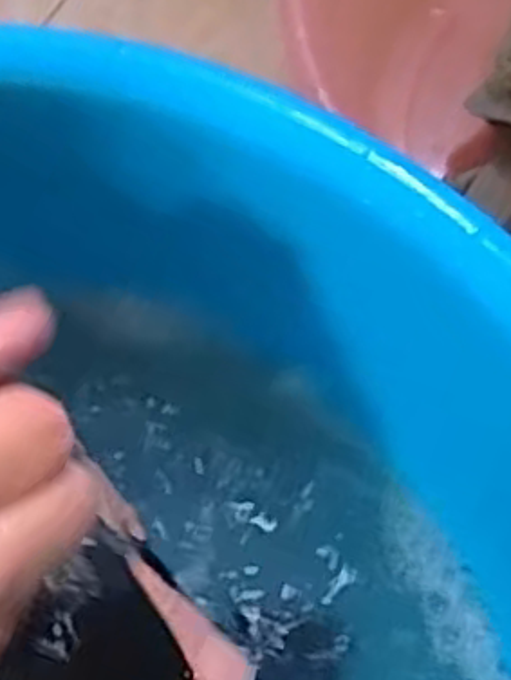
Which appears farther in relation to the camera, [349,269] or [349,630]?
[349,630]

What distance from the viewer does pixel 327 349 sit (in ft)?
1.355

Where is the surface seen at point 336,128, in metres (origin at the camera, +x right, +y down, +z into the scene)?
(0.026, -0.069, 0.359)

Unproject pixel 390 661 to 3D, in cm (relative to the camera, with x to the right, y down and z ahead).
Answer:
(5.0, 11.8, 41.4)

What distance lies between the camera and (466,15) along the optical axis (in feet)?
1.931

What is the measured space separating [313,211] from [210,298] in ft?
0.267

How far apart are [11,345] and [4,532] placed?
0.046m

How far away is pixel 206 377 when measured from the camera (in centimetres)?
44.9

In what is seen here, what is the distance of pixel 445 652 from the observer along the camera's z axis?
411mm

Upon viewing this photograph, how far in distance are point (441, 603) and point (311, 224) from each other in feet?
0.500

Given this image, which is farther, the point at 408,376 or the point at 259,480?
the point at 259,480

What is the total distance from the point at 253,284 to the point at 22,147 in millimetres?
97

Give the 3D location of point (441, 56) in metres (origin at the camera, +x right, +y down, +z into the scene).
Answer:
(0.101, -0.154, 0.594)

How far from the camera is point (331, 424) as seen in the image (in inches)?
17.13

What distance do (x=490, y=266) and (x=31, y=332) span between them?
148mm

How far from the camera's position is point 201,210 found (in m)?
0.388

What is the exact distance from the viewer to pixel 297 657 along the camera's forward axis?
1.341 feet

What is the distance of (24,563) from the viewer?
0.821 feet

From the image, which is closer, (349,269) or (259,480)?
(349,269)

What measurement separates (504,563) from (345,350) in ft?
0.311

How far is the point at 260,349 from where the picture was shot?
437 mm
